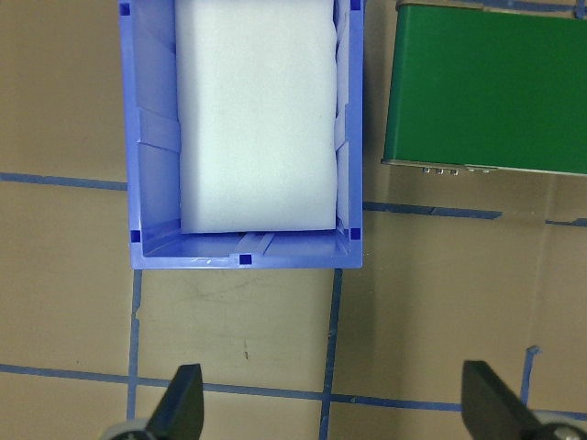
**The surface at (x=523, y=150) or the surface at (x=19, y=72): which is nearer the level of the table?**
the surface at (x=19, y=72)

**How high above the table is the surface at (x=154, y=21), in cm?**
~9cm

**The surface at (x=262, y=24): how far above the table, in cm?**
~4cm

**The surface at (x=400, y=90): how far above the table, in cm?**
~7cm

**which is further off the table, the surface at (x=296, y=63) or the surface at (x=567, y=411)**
the surface at (x=296, y=63)

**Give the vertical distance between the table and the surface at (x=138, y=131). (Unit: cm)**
~14cm

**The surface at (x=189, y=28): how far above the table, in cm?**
~4cm

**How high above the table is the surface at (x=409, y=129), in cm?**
~7cm

